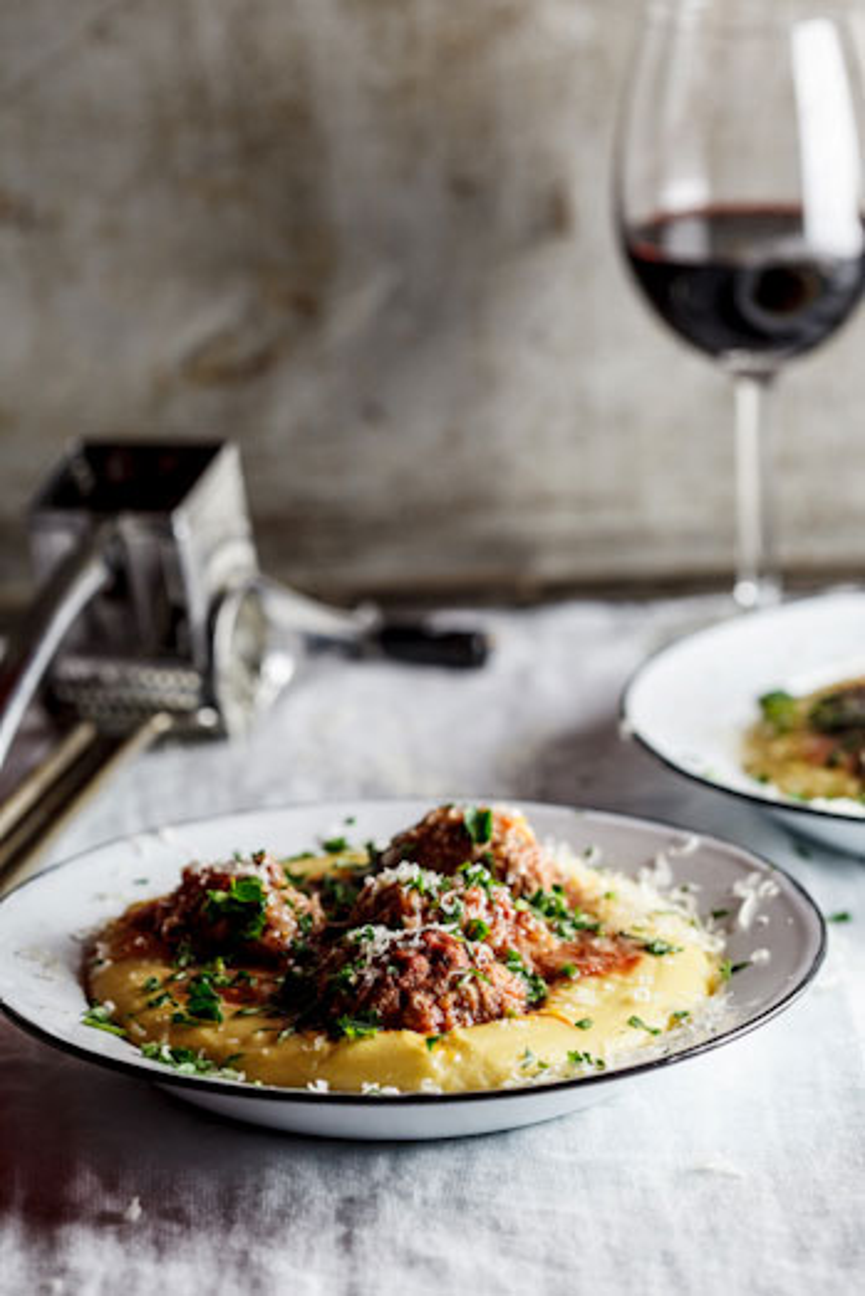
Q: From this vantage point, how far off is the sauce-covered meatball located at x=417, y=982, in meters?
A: 0.671 m
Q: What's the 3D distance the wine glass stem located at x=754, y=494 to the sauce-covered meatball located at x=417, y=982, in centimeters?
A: 51.2 cm
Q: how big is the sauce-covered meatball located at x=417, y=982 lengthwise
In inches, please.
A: 1.9 in
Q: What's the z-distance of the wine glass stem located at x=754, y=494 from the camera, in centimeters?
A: 114.4 cm
